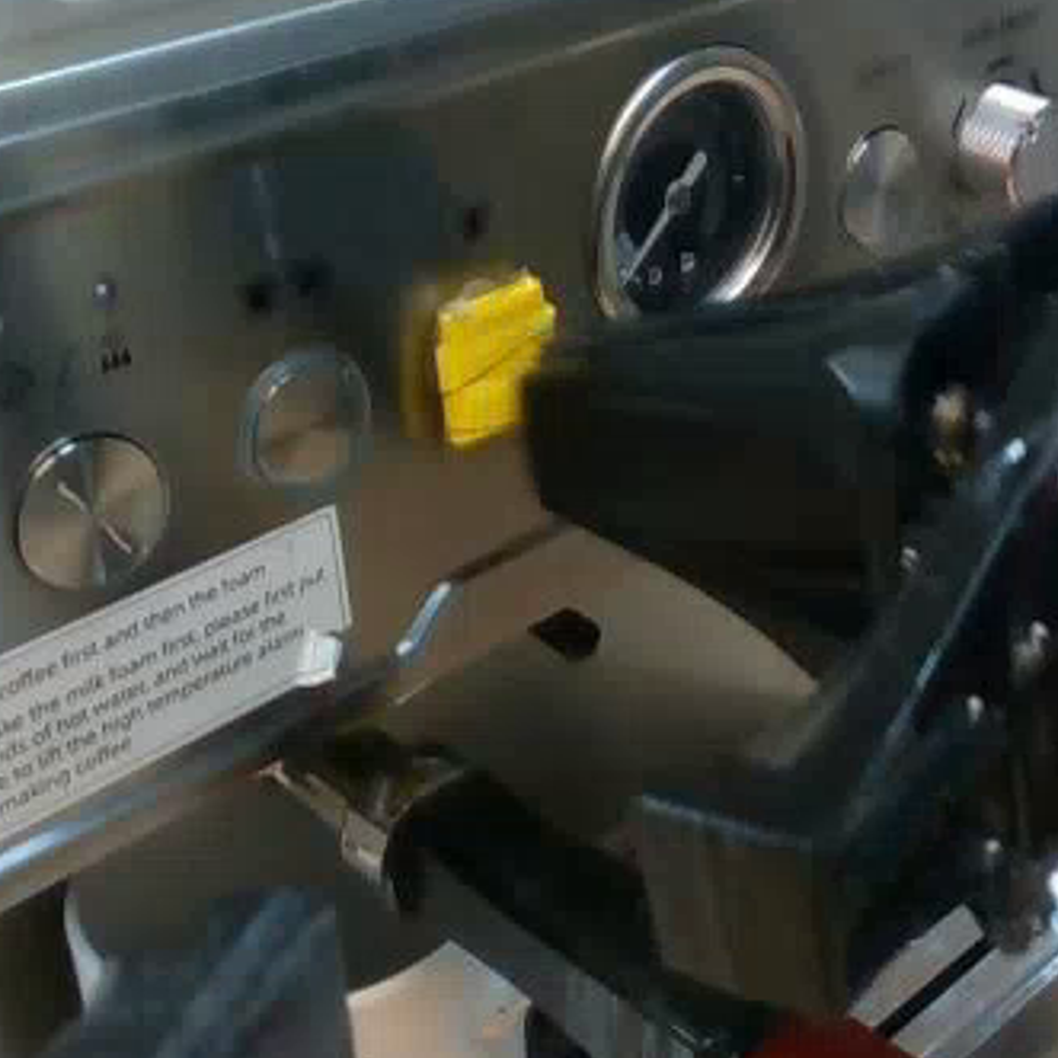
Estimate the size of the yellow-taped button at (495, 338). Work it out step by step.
Real size: about 2.0 cm
Opposite edges: (495, 286), (495, 433)
Size in the image = 433 - 286 = 147 px
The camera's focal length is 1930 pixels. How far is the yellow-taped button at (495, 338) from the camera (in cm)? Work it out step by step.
Distance from the camera = focal length * real size / size in the image = 1930 * 2.0 / 147 = 26.3 cm
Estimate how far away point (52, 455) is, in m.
0.222
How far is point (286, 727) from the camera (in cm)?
26.6
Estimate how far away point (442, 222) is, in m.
0.252
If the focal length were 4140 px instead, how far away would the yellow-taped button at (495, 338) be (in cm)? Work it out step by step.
Distance from the camera = focal length * real size / size in the image = 4140 * 2.0 / 147 = 56.3 cm
